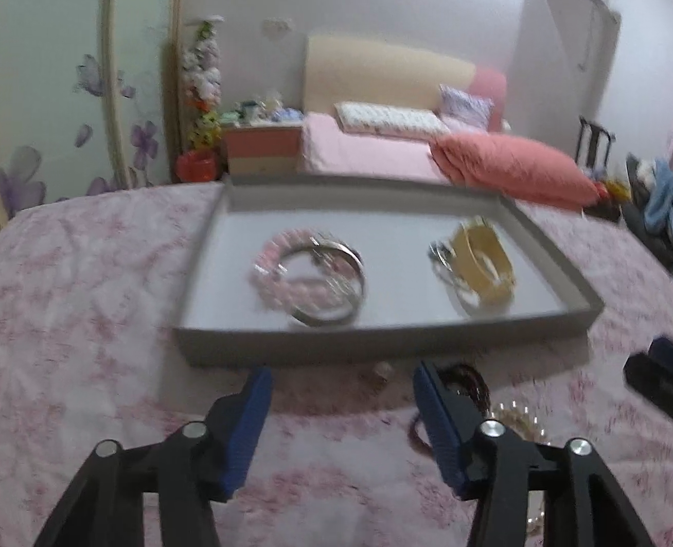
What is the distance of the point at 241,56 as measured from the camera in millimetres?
1632

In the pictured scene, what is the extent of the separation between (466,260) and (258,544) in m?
0.24

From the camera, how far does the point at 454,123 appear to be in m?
1.82

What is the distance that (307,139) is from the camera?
5.077ft

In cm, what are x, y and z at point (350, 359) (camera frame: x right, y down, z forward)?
(0.8, 5.0, 18.0)

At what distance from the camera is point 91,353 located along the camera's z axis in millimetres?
162

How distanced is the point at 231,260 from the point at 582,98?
10.837 ft

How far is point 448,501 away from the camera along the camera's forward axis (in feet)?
0.39

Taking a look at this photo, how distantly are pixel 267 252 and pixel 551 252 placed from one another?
275 millimetres

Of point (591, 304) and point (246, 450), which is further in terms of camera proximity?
point (591, 304)

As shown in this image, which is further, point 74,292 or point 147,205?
point 147,205

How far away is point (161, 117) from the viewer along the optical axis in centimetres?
154.9

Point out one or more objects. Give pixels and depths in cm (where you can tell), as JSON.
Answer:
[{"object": "dark bead bracelet", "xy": [469, 381]}, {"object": "white pearl bracelet", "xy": [515, 414]}, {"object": "grey shallow tray", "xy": [387, 334], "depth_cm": 16.6}, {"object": "yellow watch", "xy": [482, 262]}]

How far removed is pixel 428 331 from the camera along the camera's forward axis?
0.558 ft

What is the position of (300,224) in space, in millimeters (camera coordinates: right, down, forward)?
(-34, -46, 296)

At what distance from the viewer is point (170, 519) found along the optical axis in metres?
0.04

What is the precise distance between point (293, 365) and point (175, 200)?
0.26 m

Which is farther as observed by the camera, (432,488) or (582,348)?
(582,348)
